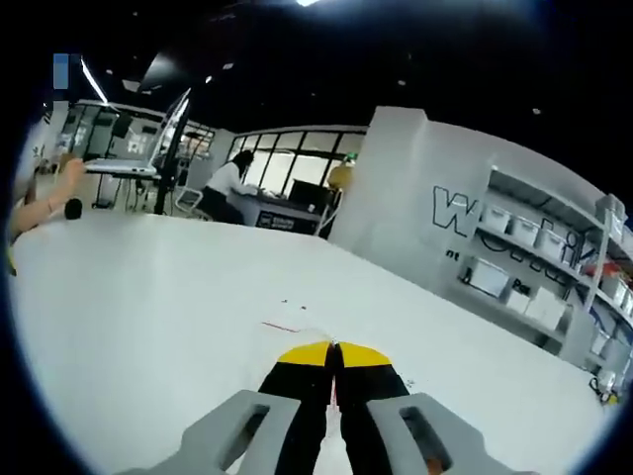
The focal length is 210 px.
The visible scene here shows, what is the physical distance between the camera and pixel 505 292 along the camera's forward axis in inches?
60.83

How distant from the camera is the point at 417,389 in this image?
0.689 ft

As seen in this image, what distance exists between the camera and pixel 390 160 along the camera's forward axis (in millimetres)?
2392

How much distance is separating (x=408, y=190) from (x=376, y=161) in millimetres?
572

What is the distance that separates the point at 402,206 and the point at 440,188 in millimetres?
547

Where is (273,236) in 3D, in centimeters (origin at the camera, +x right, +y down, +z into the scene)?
(-21.2, -3.9, 78.8)

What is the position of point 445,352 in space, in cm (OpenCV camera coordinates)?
(22.5, 20.6, 32.0)

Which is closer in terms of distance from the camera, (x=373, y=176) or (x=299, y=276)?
(x=299, y=276)

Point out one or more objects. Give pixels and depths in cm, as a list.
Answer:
- resealable bag (301, 332): 27.8 cm

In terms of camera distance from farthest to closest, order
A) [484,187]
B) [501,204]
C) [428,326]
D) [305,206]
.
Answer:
[305,206], [501,204], [484,187], [428,326]

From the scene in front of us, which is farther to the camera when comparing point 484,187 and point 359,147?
point 359,147

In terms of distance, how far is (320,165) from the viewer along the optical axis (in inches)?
153.28

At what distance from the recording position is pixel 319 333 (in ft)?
0.941

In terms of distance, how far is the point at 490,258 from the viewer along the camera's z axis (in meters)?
1.846

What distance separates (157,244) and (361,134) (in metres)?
3.844

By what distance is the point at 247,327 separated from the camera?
243 millimetres

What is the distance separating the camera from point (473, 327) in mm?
501

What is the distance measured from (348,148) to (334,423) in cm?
396.0
